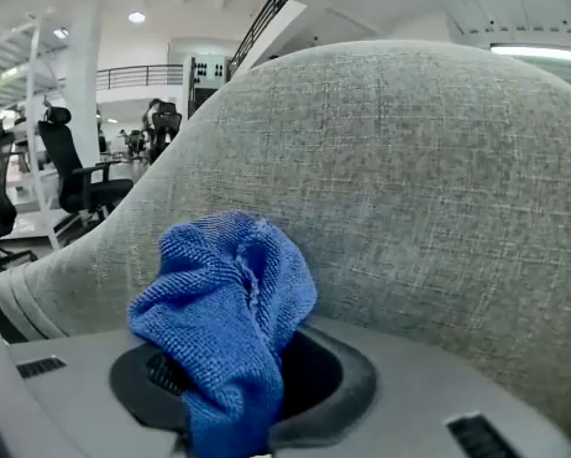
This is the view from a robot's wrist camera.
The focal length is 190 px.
- What's the depth of the surface at column 88, row 130 in this frame? Report lengths in meters. Leave out the unit.
= 1.00
- Camera distance of the surface at column 156, row 126? Report lengths in meters. Leave out the unit.
= 2.44
- Of the surface at column 80, row 197 and the surface at column 110, row 90, which lies nearer to the camera?
= surface at column 80, row 197
- Report the point-to-point distance between the surface at column 88, row 130 and the surface at column 205, row 61. Report lengths in meters. Leave out the unit.
= 8.70
